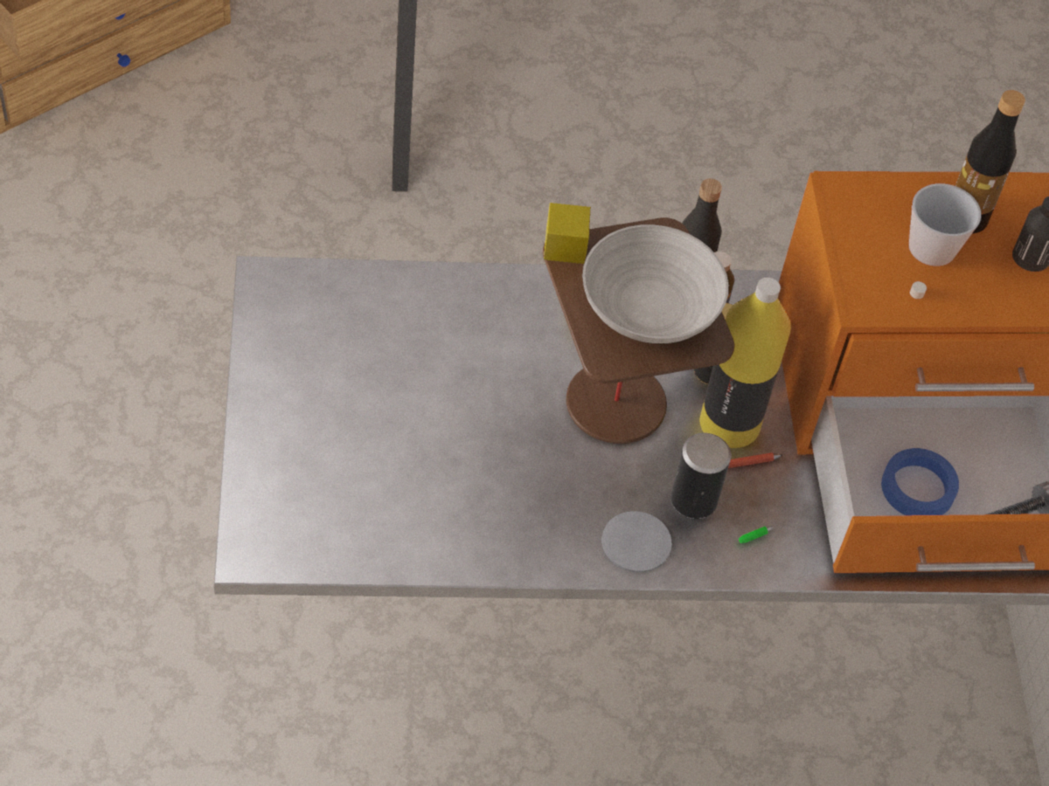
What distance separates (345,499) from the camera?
2743mm

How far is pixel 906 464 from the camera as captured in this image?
2828 mm

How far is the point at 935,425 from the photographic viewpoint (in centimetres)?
288.1

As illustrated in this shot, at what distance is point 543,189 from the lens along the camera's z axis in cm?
430.0

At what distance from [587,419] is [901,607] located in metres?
1.156

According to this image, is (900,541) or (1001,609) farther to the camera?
(1001,609)

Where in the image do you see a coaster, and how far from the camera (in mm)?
[636,541], 2737 mm

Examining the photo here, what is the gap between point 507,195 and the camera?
4281 mm

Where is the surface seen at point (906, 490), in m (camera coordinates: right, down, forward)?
(0.536, 0.137, 2.810)

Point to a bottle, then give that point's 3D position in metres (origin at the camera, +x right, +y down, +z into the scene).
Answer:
(991, 156), at (0.610, -0.309, 2.611)

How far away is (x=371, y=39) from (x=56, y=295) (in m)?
0.984

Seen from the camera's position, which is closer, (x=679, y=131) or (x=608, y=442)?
(x=608, y=442)

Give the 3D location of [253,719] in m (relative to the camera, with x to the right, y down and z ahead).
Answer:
(-0.476, 0.573, 3.510)

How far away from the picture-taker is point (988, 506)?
9.205 ft

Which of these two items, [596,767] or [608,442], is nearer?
[608,442]

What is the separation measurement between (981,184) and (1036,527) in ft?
1.511

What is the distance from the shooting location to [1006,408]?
9.548ft

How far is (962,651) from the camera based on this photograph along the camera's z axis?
3.707 meters

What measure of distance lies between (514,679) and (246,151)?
1.376 m
